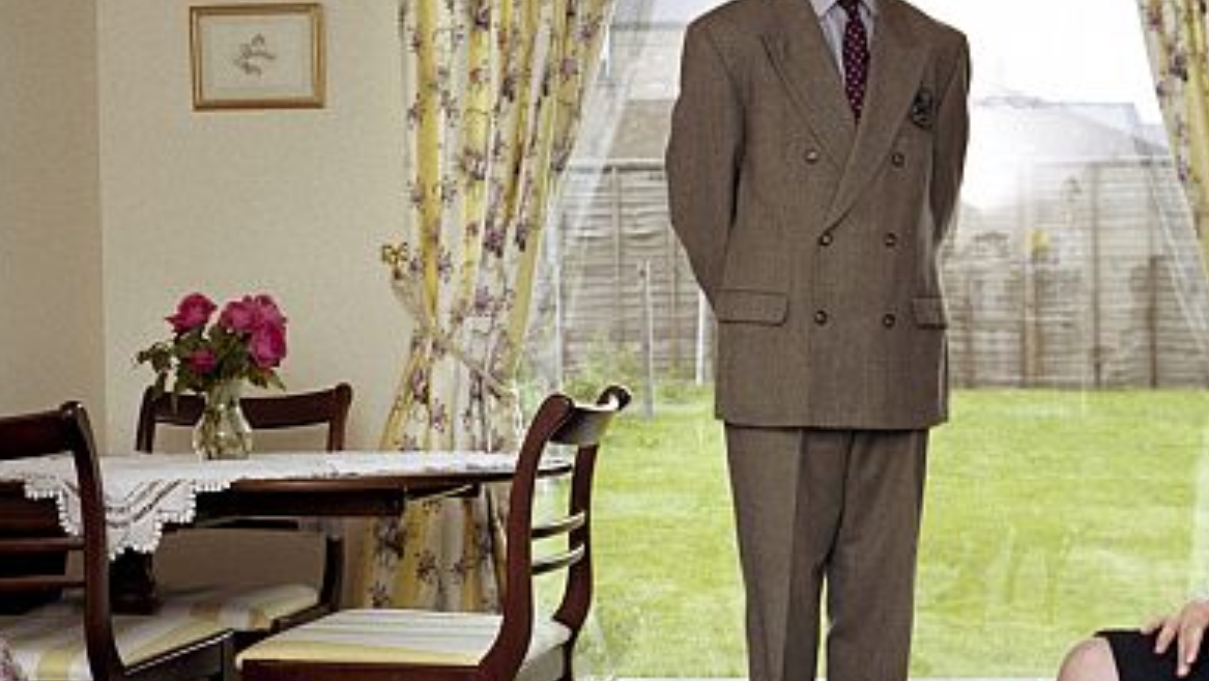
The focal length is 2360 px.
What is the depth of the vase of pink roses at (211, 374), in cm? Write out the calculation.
Edge pixels: (209, 295), (209, 455)
Actual span ≈ 29.0 cm
Span in the image = 455 - 295 = 160 px
Distance = focal length · actual span / span in the image = 2360 · 29.0 / 160 = 427.8 cm
